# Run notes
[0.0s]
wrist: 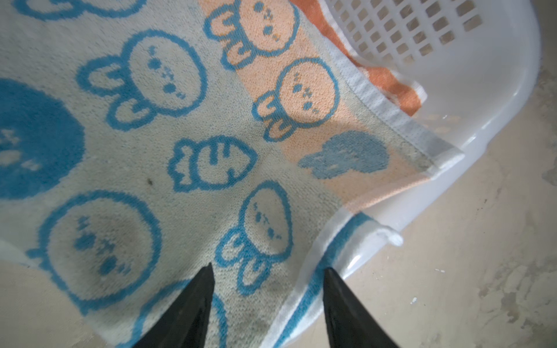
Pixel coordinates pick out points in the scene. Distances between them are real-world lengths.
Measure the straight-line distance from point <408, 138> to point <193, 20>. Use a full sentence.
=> As the crow flies, point <408, 138> to point <193, 20> is 0.155m.
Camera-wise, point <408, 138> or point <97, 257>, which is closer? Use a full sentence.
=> In the depth comparison of point <408, 138> and point <97, 257>, the closer one is point <97, 257>.
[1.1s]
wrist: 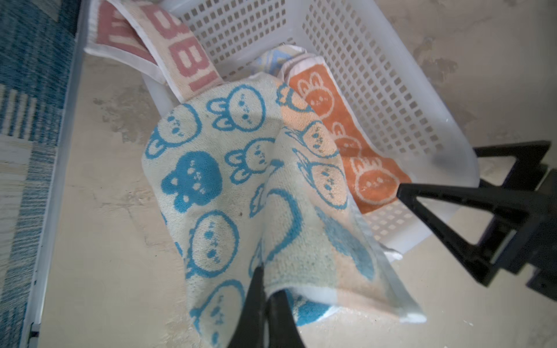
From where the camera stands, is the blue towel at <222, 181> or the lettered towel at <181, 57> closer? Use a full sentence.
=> Out of the blue towel at <222, 181> and the lettered towel at <181, 57>, closest to the camera is the blue towel.
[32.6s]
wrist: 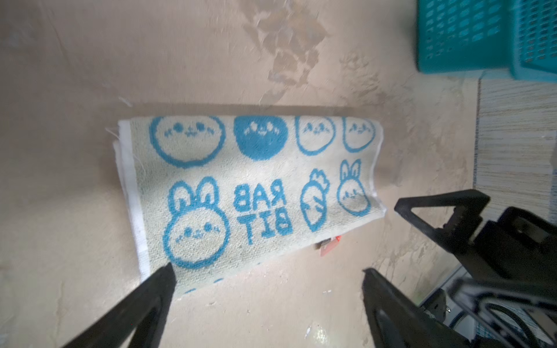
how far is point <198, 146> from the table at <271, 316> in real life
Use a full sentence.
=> The distance from the table at <271, 316> to point <198, 146> is 0.188m.
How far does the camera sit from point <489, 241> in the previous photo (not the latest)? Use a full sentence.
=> The distance between the lens and point <489, 241> in the previous photo (not the latest) is 0.137m.
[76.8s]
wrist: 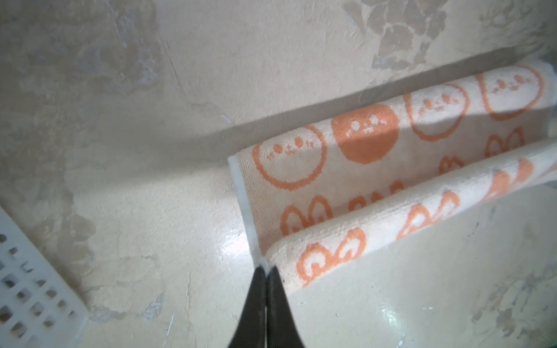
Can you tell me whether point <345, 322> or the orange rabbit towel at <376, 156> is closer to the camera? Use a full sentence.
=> In this photo, of point <345, 322> and the orange rabbit towel at <376, 156>, the one closer to the camera is the orange rabbit towel at <376, 156>.
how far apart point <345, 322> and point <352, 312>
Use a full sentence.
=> Going straight from point <345, 322> to point <352, 312> covers 0.012m.
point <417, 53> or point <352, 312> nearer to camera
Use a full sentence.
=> Between point <417, 53> and point <352, 312>, the one closer to the camera is point <417, 53>.
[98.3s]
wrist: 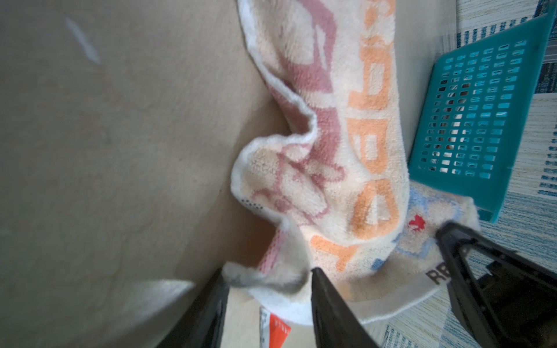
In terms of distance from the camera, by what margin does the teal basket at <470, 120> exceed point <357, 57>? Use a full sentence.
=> Taking point <357, 57> as the reference, the teal basket at <470, 120> is farther away by 0.159m.
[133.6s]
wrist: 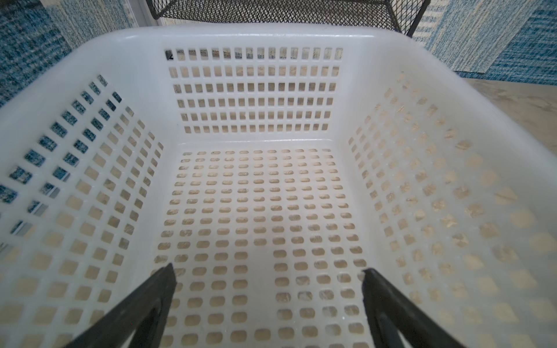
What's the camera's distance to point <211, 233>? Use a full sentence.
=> In camera coordinates, point <211, 233> has a depth of 0.173m.
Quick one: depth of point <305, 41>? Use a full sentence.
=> Along the camera's viewing axis, point <305, 41> is 0.187m out.
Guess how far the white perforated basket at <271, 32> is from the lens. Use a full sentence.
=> The z-distance from the camera to the white perforated basket at <271, 32> is 0.183m.
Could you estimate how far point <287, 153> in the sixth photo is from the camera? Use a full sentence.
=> The camera is separated from point <287, 153> in the sixth photo by 0.230m.
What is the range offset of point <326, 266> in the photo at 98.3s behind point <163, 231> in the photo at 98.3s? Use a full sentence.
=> The range offset of point <326, 266> in the photo at 98.3s beyond point <163, 231> in the photo at 98.3s is 0.049m.
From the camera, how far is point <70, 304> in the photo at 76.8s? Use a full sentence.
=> By my estimate, point <70, 304> in the photo at 76.8s is 0.129m from the camera.
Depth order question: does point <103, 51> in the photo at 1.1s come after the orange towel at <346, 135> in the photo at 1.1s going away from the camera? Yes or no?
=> No.
